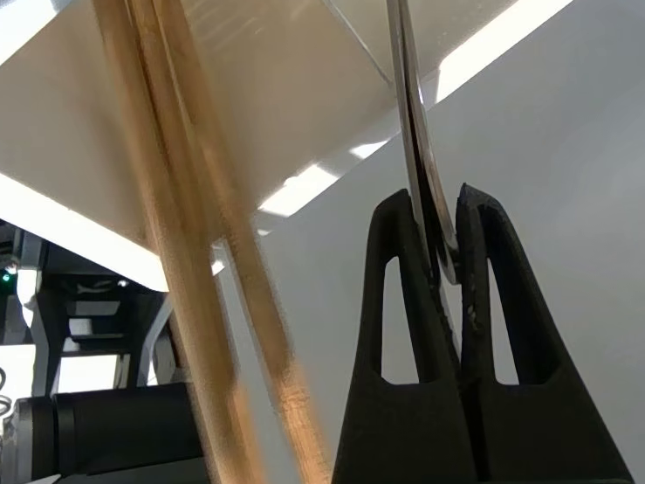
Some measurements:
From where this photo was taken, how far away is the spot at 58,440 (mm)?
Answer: I'd estimate 409 millimetres.
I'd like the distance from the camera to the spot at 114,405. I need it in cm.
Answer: Around 44.5 centimetres.
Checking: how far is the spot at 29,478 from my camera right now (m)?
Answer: 0.383 metres from the camera.
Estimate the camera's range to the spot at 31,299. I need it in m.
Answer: About 0.635 metres from the camera.
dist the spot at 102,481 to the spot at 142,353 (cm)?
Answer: About 36.7 centimetres apart.
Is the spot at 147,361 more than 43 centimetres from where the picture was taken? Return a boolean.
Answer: True
